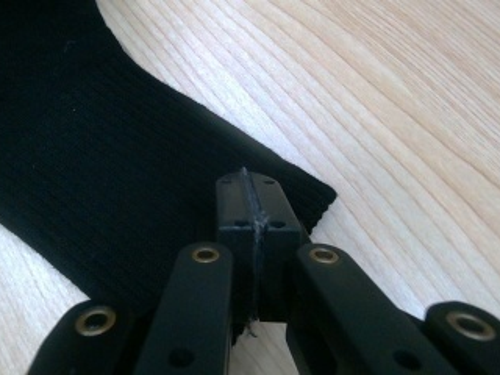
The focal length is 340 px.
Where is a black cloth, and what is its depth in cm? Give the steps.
Pixel: (32, 127)
Opposite edges: (23, 237), (132, 62)
Size in the image = √((132 - 23)² + (237 - 62)²) = 206 px
Actual size ≈ 6.8 cm
Distance from the camera = focal length · actual size / size in the image = 340 · 6.8 / 206 = 11.2 cm
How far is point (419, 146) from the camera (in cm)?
12.7
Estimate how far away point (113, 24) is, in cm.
14.1
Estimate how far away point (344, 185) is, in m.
0.121
